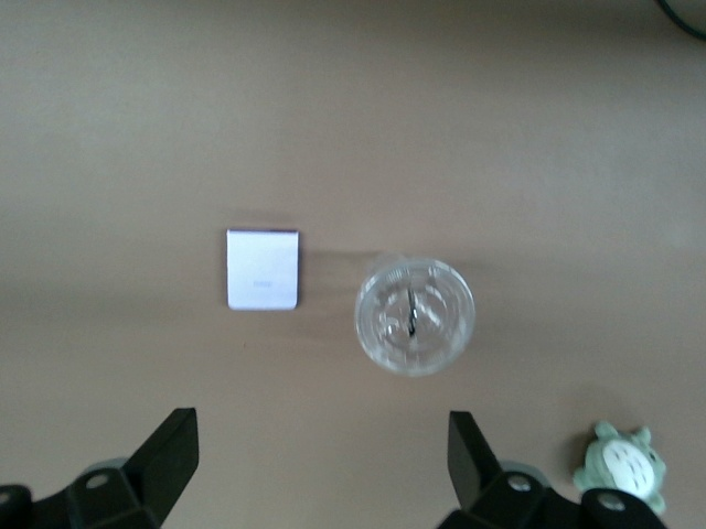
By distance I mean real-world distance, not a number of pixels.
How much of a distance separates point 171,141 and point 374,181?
0.707ft

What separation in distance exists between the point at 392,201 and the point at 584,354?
313mm

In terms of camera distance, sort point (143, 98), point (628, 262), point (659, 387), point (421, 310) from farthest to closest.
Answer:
point (659, 387), point (628, 262), point (143, 98), point (421, 310)

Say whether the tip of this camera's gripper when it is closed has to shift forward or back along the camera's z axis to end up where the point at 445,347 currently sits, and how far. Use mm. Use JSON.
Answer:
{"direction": "forward", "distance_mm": 198}

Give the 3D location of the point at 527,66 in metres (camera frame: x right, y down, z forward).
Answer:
(0.185, -0.215, 0.456)

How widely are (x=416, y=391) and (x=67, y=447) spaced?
41.8cm

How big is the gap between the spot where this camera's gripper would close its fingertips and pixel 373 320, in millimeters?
190

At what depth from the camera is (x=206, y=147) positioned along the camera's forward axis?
1.452 feet

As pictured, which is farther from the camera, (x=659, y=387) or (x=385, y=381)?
(x=659, y=387)

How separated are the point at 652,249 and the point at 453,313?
323 millimetres

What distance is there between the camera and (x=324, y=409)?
0.517 m

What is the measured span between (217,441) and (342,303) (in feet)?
0.746

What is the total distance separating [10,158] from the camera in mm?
427

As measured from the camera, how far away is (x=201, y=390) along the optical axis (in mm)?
497

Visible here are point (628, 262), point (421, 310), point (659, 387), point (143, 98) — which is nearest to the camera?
point (421, 310)

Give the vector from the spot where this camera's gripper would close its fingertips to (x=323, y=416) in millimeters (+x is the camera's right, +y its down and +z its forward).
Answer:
(-28, 123, 355)

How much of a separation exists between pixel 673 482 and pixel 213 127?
0.751 meters

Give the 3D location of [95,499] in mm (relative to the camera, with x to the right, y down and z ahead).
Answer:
(-61, 55, 99)

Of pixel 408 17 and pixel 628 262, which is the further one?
pixel 628 262

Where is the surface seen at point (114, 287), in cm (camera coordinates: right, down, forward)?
(-26.4, 2.3, 46.3)

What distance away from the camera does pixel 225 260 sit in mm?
469

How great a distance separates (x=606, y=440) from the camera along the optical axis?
536 mm

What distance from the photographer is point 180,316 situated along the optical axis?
0.477 meters

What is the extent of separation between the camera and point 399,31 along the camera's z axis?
437 millimetres

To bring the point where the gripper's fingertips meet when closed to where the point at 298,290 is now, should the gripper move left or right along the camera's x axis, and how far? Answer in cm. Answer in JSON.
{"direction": "left", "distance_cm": 5.4}

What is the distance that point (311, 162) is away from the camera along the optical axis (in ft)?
1.495

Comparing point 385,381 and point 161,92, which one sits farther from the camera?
point 385,381
